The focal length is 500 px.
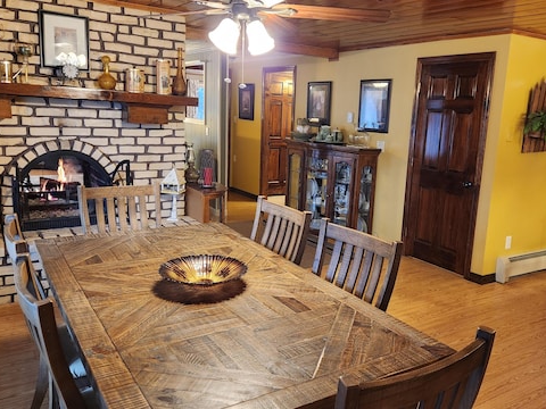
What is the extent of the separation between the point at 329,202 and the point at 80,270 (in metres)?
3.54

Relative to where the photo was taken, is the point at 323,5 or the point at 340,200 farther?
the point at 340,200

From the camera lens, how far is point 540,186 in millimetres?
4525

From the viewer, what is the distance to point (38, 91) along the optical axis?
354 centimetres

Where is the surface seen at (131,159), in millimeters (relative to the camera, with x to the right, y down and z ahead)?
(-1166, -372, 4209)

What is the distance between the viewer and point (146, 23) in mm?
4059

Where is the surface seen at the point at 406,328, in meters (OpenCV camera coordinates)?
(0.43, 0.40, 1.59)

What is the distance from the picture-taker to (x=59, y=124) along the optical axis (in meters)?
3.88

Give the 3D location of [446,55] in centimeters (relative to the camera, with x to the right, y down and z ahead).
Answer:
(157, -135, 442)

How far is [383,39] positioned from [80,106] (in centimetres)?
283

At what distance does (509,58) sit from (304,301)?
3.17 meters

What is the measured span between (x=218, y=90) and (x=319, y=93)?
149 cm

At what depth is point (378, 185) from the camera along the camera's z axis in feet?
17.3

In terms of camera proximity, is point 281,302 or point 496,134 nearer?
point 281,302

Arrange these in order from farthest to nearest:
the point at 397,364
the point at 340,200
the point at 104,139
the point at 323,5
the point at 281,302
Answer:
the point at 340,200
the point at 104,139
the point at 323,5
the point at 281,302
the point at 397,364

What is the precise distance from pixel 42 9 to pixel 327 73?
316cm

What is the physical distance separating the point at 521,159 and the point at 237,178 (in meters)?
4.79

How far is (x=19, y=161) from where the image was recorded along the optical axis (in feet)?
12.4

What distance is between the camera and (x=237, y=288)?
1.94m

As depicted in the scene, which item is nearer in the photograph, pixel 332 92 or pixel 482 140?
pixel 482 140

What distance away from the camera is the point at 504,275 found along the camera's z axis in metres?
4.31

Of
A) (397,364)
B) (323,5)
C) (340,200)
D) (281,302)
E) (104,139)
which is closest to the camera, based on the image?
(397,364)

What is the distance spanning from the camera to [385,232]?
17.4 ft
